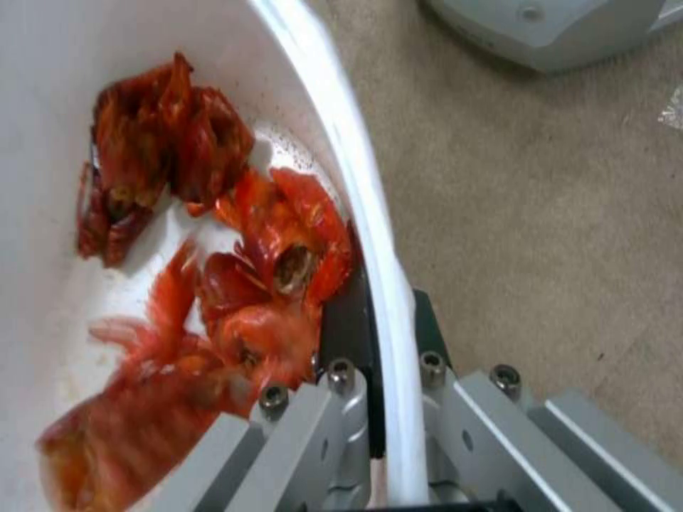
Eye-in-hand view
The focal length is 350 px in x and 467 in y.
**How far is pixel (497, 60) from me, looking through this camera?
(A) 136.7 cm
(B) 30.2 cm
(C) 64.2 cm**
C

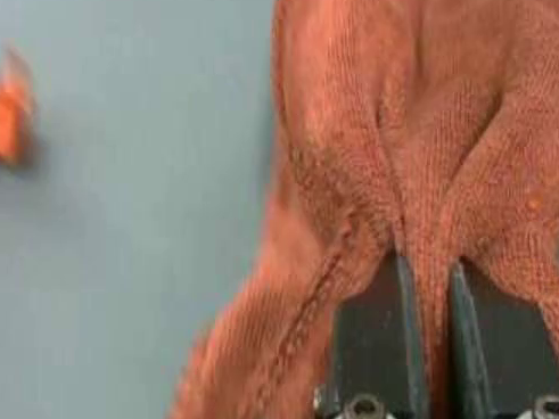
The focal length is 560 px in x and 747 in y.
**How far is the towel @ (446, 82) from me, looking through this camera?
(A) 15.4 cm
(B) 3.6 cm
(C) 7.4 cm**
A

